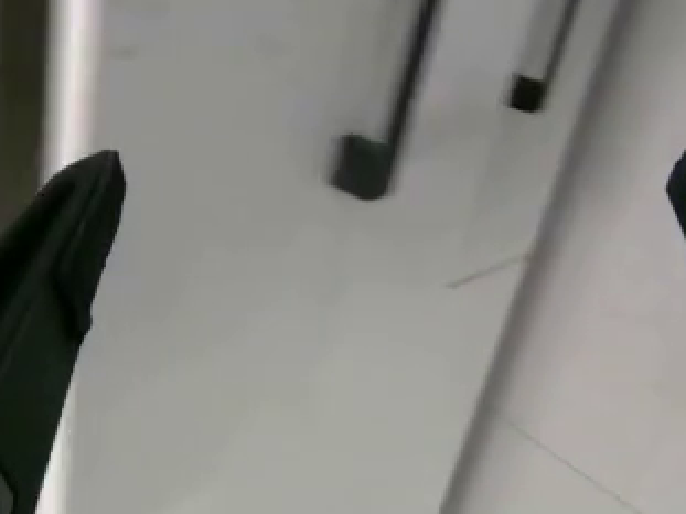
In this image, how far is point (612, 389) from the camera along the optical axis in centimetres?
66.8

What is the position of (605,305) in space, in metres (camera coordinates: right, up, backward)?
(0.240, -0.045, -0.654)

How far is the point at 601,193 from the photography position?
2.093 feet

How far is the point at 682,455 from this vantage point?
2.078ft

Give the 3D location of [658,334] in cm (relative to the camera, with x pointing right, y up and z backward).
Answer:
(27.7, -6.8, -62.7)

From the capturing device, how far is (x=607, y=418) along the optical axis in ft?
2.215

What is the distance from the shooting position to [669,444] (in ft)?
2.098

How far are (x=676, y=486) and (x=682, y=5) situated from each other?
16.41 inches

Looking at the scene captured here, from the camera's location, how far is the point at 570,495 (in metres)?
0.720

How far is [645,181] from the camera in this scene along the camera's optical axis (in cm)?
60.8

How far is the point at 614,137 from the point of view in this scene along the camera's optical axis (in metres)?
0.617

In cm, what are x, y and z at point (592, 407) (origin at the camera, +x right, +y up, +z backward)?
(23.7, -14.3, -68.3)

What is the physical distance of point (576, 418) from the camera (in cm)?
69.8
